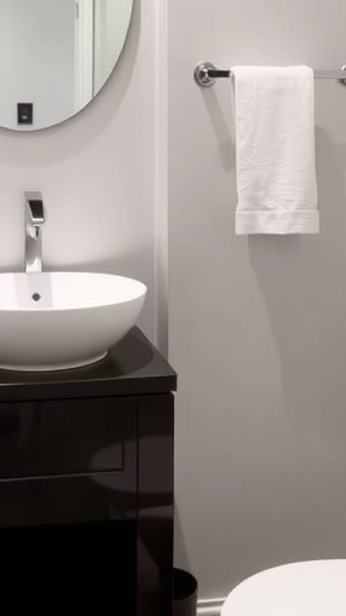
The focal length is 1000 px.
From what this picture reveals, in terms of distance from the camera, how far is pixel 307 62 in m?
2.43

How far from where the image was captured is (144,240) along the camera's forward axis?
2522 millimetres

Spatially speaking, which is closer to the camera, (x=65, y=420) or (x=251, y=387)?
(x=65, y=420)

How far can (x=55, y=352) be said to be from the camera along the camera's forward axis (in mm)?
1995

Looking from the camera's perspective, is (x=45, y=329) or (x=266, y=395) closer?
(x=45, y=329)

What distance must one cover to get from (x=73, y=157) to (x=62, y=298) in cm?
36

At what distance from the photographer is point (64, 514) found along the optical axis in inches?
79.9

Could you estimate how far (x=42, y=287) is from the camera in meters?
2.37

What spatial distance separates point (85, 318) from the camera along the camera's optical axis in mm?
1954

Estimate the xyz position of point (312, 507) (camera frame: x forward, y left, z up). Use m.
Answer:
(2.59, -0.35, -0.50)

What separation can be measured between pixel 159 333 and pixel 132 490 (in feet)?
1.82

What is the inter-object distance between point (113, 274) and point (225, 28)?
2.20 feet

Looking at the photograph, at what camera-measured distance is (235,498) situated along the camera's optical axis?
2.53 metres

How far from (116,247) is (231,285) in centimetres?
30

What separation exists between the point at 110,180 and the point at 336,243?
0.59 metres

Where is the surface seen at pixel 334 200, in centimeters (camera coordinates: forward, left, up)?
(249, -40, 27)

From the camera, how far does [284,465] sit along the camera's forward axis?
255cm

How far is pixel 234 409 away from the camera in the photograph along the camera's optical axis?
8.18ft

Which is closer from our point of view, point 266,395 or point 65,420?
point 65,420

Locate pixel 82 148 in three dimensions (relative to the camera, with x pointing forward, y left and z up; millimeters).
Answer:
(2454, 225, 397)

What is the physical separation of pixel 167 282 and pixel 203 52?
563 mm
